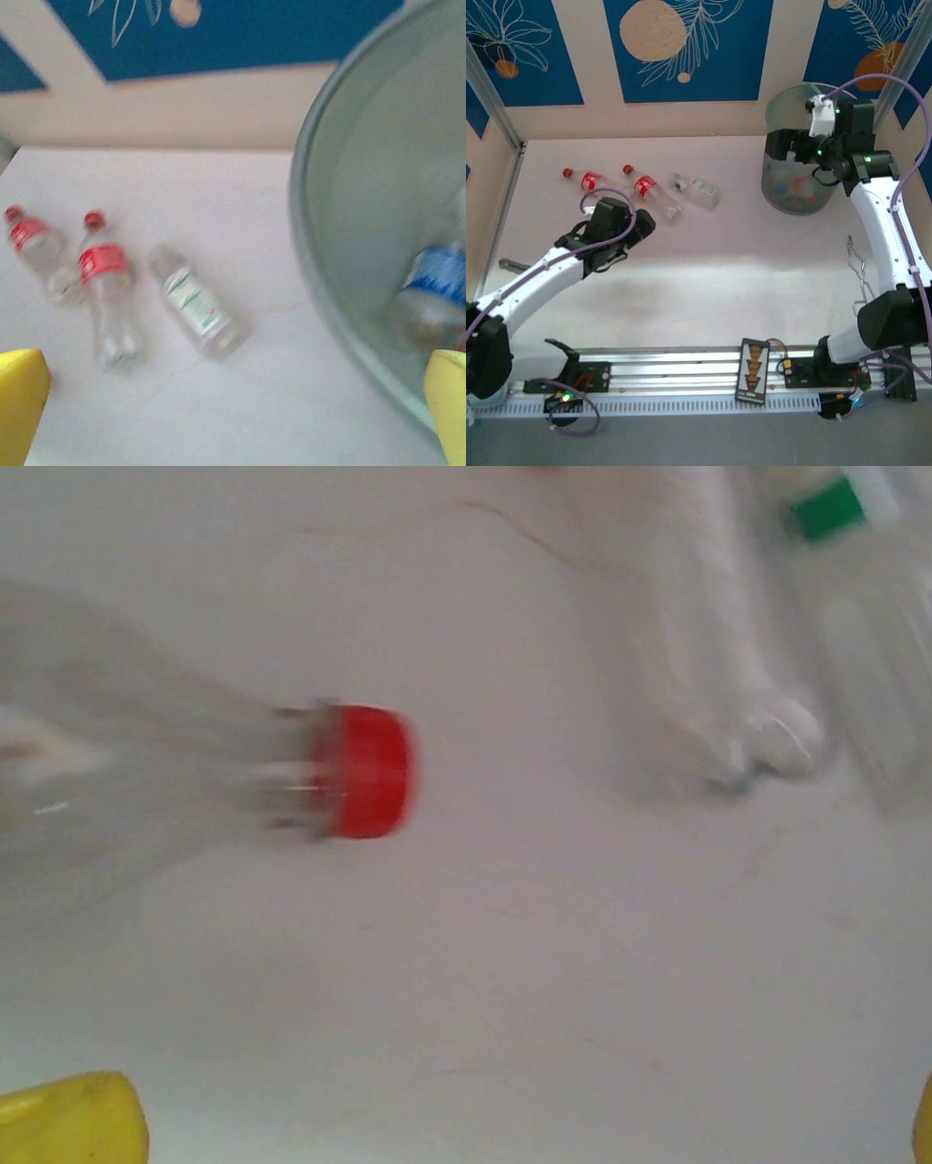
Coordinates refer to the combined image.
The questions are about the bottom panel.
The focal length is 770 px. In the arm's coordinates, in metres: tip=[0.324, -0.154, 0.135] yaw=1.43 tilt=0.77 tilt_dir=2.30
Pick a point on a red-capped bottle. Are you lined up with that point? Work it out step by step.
Red-capped bottle: pixel (103, 796)
Going straight down, the gripper lands at: (280, 1008)
Offset right in the image ≈ -0.044 m
Offset up in the image ≈ 0.045 m
Image right, in the arm's axes = (cos(yaw), sin(yaw)) = (cos(1.43), sin(1.43)) = (0.140, 0.990)
Image up, in the arm's axes = (-sin(yaw), cos(yaw)) = (-0.990, 0.140)
Move = offset right * image right + offset up * image up = -0.044 * (0.140, 0.990) + 0.045 * (-0.990, 0.140) = (-0.051, -0.037) m
Goal = tip + move = (0.324, -0.154) + (-0.051, -0.037) = (0.273, -0.191) m
Distance to move = sqrt((-0.051)^2 + (-0.037)^2) = 0.063 m
Lined up (within 0.02 m)? 0.063 >= 0.02, so no
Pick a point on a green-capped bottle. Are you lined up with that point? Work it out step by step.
Green-capped bottle: pixel (927, 628)
Going straight down, the gripper lands at: (280, 1008)
Offset right in the image ≈ 0.199 m
Offset up in the image ≈ 0.117 m
Image right, in the arm's axes = (cos(yaw), sin(yaw)) = (cos(1.43), sin(1.43)) = (0.140, 0.990)
Image up, in the arm's axes = (-sin(yaw), cos(yaw)) = (-0.990, 0.140)
Move = offset right * image right + offset up * image up = 0.199 * (0.140, 0.990) + 0.117 * (-0.990, 0.140) = (-0.088, 0.213) m
Goal = tip + move = (0.324, -0.154) + (-0.088, 0.213) = (0.236, 0.059) m
Distance to move = sqrt((-0.088)^2 + 0.213^2) = 0.230 m
Lined up (within 0.02 m)? 0.230 >= 0.02, so no
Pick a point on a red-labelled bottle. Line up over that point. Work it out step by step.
Red-labelled bottle: pixel (671, 589)
Going straight down, the gripper lands at: (280, 1008)
Offset right in the image ≈ 0.097 m
Offset up in the image ≈ 0.115 m
Image right, in the arm's axes = (cos(yaw), sin(yaw)) = (cos(1.43), sin(1.43)) = (0.140, 0.990)
Image up, in the arm's axes = (-sin(yaw), cos(yaw)) = (-0.990, 0.140)
Move = offset right * image right + offset up * image up = 0.097 * (0.140, 0.990) + 0.115 * (-0.990, 0.140) = (-0.100, 0.112) m
Goal = tip + move = (0.324, -0.154) + (-0.100, 0.112) = (0.224, -0.042) m
Distance to move = sqrt((-0.100)^2 + 0.112^2) = 0.150 m
Lined up before moving (within 0.02 m)? 0.150 >= 0.02, so no
